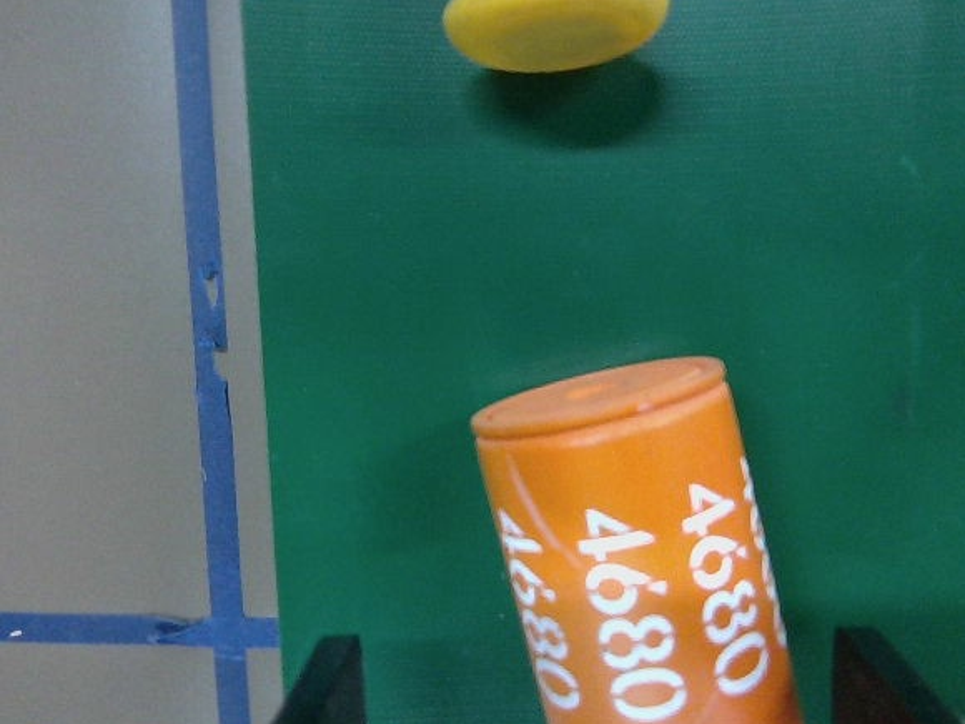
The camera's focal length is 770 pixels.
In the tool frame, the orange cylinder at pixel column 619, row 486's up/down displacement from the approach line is 0.04m up.
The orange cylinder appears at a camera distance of 0.12m.
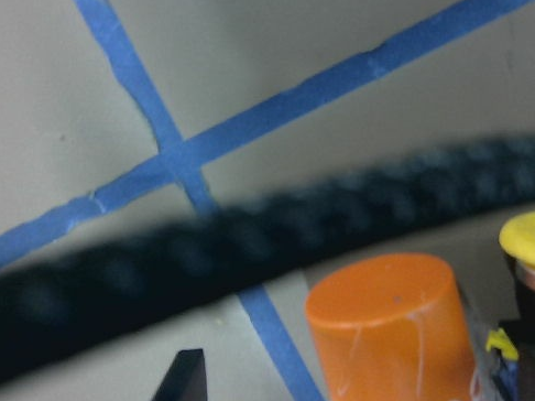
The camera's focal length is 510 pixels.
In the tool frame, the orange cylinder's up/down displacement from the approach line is 0.02m up.
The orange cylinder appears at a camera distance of 0.13m.
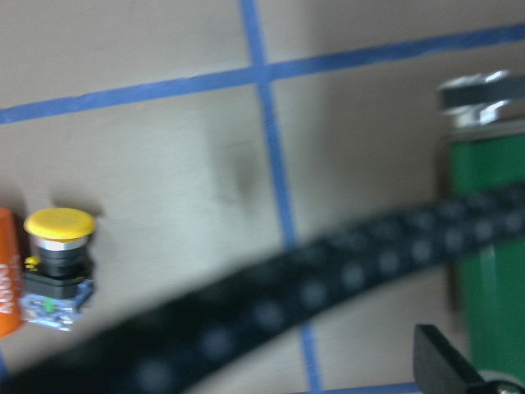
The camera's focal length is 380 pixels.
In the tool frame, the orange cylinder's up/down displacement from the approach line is 0.01m up.
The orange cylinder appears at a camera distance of 0.25m.
